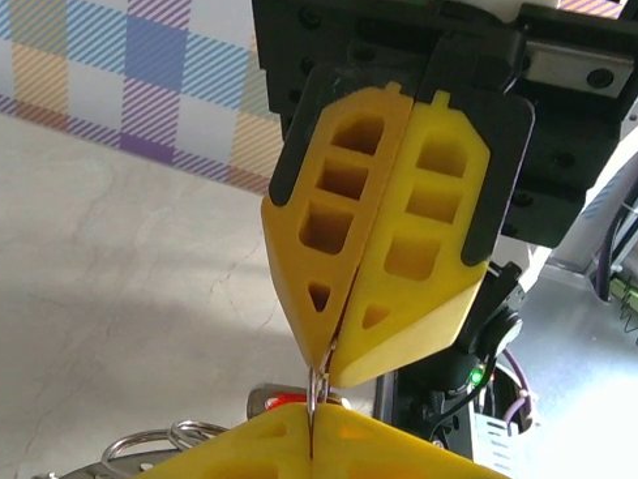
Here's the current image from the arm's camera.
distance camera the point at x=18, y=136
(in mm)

674 millimeters

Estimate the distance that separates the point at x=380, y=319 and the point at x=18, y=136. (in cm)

72.1 centimeters

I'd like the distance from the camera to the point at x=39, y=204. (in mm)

569 millimeters

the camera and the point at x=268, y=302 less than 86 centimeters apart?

yes

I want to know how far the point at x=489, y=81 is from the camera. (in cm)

11.6 centimeters

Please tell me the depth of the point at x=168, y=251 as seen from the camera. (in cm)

56.3 centimeters

